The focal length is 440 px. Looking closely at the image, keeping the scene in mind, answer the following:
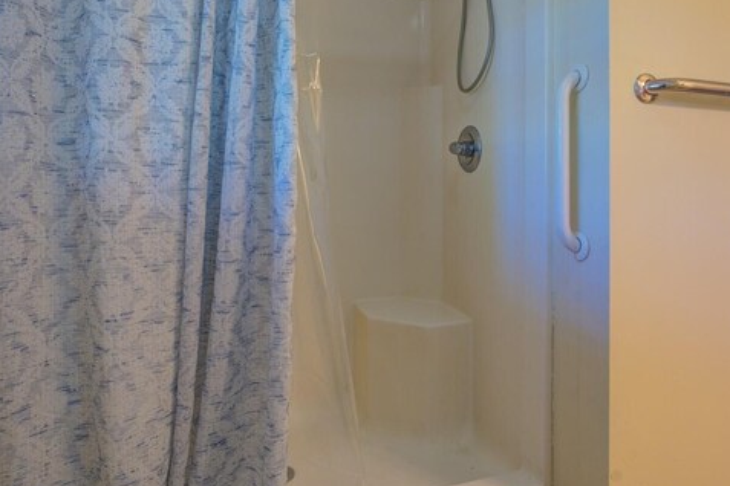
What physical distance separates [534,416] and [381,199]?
0.98 metres

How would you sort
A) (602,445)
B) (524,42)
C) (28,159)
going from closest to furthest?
(28,159), (602,445), (524,42)

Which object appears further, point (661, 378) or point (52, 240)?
point (661, 378)

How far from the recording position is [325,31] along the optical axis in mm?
1583

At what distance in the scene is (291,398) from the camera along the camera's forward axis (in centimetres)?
96

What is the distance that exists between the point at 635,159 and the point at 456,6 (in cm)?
95

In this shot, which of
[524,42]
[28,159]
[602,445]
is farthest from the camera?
[524,42]

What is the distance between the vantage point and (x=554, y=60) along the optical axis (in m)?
1.05

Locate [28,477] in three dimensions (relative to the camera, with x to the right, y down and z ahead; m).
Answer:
(-0.58, 0.40, 0.77)

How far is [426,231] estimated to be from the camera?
67.7 inches

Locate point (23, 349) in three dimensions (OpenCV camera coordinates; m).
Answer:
(-0.58, 0.18, 0.76)

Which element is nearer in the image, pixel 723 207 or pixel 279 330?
pixel 279 330

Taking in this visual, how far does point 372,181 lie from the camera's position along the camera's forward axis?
1751mm

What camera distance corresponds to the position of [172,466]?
2.83 ft

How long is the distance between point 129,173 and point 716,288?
4.24 ft

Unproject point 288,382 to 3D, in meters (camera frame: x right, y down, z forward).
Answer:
(-0.15, 0.27, 0.84)

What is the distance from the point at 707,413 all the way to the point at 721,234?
424 millimetres

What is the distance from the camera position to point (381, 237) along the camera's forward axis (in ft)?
5.79

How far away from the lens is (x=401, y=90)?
5.76 ft

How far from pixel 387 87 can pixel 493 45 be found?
0.53m

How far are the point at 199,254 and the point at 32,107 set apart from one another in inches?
14.5

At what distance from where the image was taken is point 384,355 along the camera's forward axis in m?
1.49

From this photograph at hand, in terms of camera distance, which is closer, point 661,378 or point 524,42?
point 661,378
